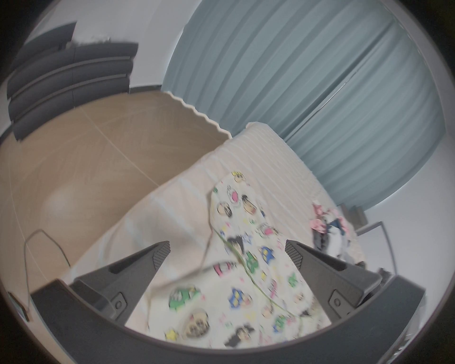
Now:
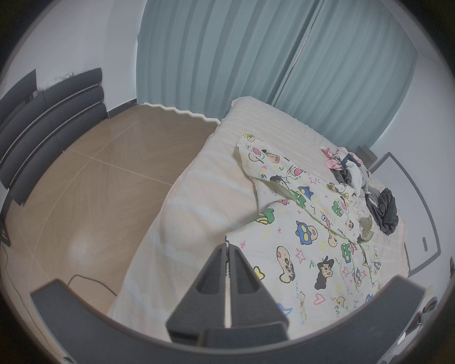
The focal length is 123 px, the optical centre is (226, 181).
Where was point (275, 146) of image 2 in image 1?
[261, 192]
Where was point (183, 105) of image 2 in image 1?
[202, 108]
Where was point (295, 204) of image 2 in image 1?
[242, 269]
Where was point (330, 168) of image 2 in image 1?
[312, 228]
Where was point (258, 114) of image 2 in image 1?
[264, 148]
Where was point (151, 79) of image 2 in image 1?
[182, 72]
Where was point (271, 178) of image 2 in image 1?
[229, 238]
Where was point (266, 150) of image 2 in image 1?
[247, 196]
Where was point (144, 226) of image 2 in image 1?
[115, 214]
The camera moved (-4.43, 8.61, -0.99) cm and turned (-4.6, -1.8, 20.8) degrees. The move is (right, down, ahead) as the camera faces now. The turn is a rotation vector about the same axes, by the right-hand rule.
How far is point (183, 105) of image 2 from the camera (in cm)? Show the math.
In image 1: (202, 108)
Lens distortion: too large to triangulate
Depth ≈ 130.2 cm
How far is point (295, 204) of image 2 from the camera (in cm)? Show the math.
In image 1: (242, 269)
Lens distortion: too large to triangulate
Depth ≈ 21.5 cm
